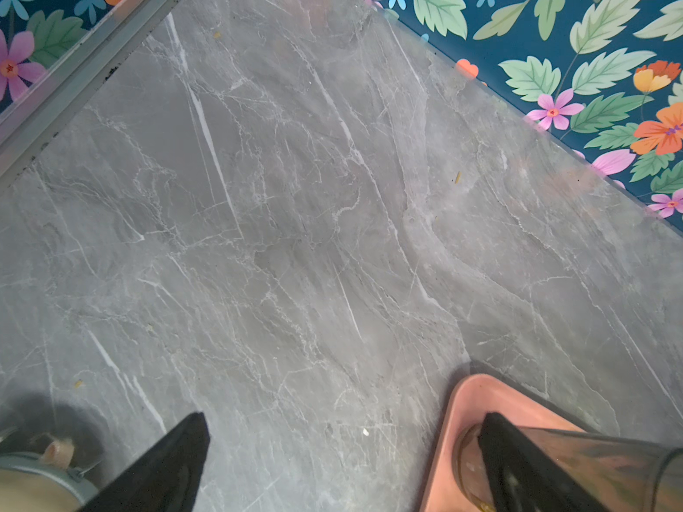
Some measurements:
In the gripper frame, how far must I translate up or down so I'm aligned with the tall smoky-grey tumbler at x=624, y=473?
down: 5.9 cm

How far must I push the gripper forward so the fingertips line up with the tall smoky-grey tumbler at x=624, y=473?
approximately 1.9 cm

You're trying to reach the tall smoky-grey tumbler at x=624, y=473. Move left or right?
right

